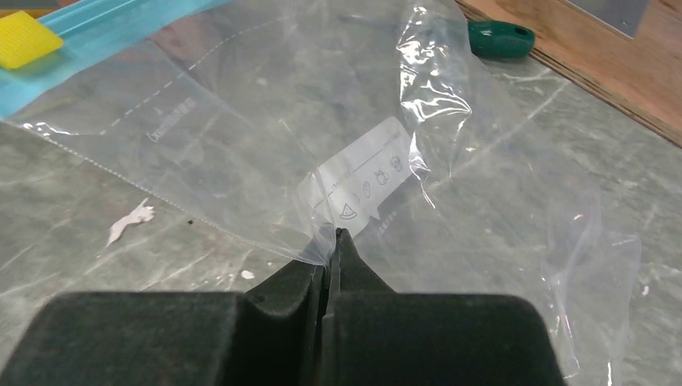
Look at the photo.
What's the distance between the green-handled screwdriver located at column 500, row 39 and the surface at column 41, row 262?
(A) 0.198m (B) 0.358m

(B)

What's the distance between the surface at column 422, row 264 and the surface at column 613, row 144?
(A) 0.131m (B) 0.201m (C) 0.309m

(B)

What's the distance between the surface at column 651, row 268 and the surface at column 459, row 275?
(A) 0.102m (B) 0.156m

(B)

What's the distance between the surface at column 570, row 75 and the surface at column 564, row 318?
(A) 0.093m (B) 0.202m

(B)

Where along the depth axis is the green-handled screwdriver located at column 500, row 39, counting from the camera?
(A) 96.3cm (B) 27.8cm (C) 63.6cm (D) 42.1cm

(B)

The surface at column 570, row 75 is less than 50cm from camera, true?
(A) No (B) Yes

(B)

